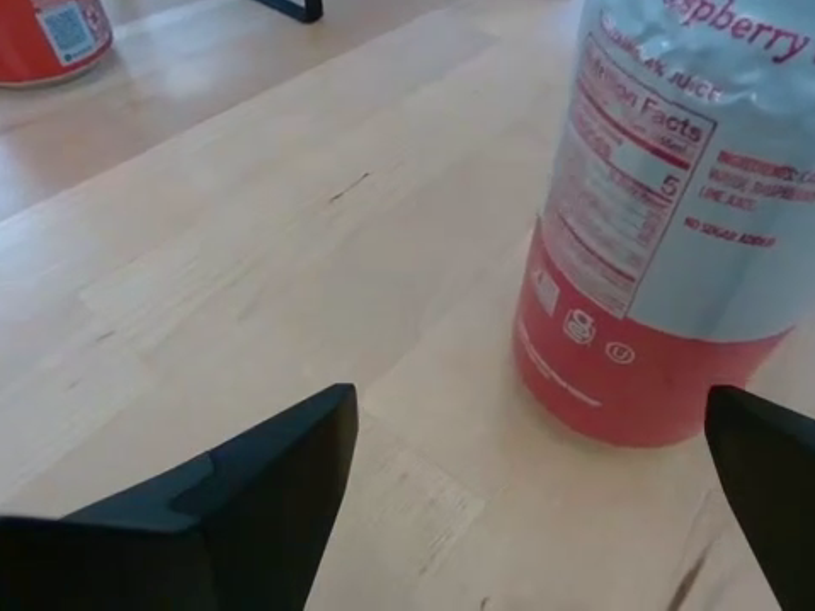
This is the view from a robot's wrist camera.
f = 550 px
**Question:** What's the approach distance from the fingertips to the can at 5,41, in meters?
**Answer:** 0.132

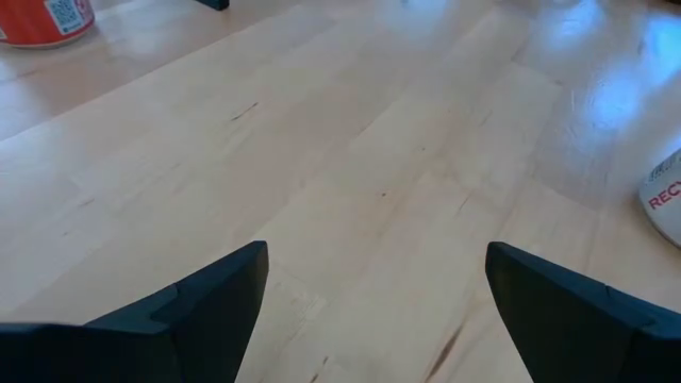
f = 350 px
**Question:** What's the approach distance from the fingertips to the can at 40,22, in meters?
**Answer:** 0.136

